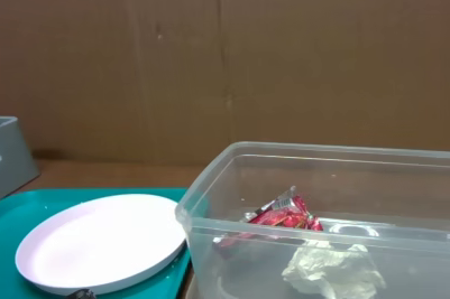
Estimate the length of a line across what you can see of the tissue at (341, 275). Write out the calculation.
True span ≈ 7.7 cm
Opposite edges: (300, 247), (374, 298)
Apparent span = √((374 - 300)² + (298 - 247)²) = 90 px
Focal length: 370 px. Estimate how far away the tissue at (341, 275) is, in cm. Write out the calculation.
Depth = focal length · true span / apparent span = 370 · 7.7 / 90 = 31.7 cm
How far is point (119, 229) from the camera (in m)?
0.46
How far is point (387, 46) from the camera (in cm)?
52.8
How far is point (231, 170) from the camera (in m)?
0.42
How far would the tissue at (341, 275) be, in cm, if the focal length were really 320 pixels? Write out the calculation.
Depth = focal length · true span / apparent span = 320 · 7.7 / 90 = 27.4 cm
